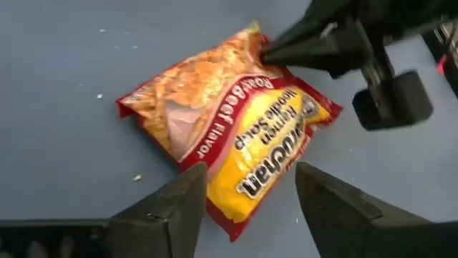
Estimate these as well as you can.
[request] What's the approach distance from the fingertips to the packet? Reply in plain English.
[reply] 50mm.
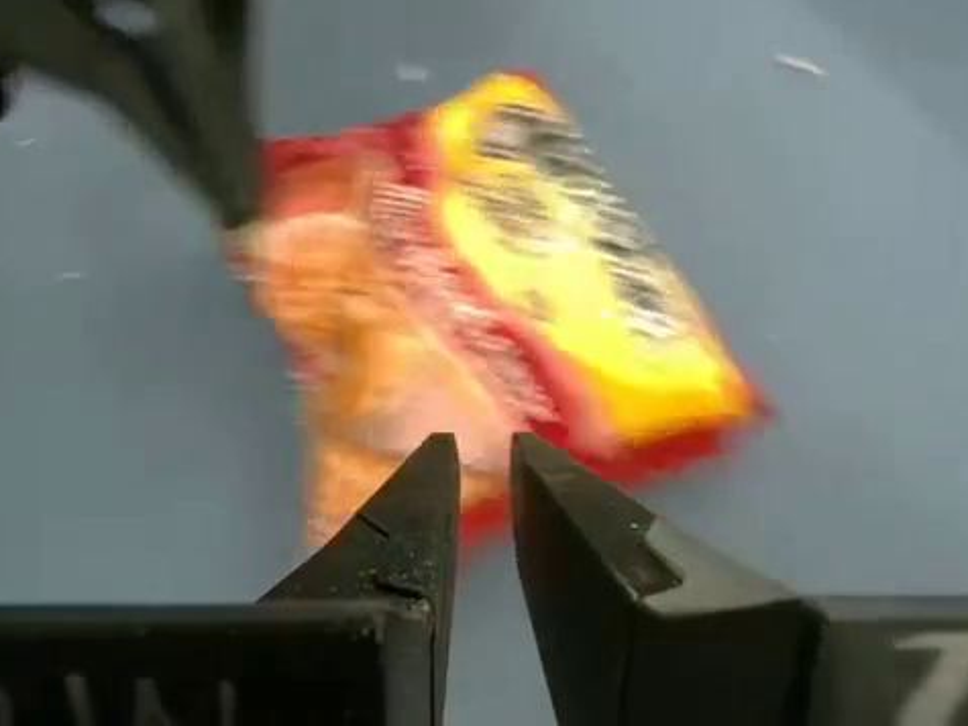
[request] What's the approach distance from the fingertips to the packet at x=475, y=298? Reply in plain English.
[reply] 67mm.
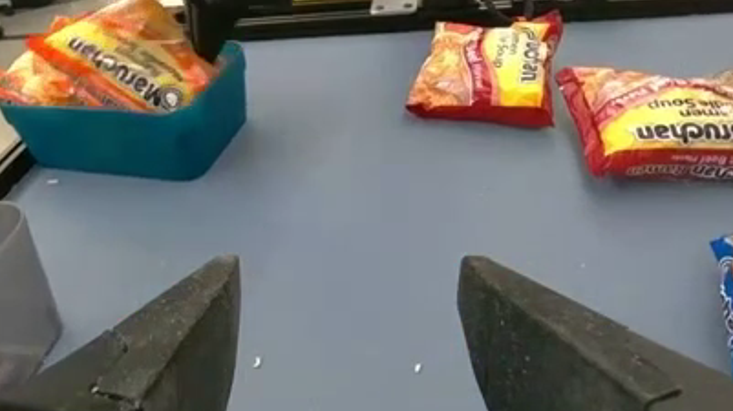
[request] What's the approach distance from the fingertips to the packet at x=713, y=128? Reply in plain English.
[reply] 256mm.
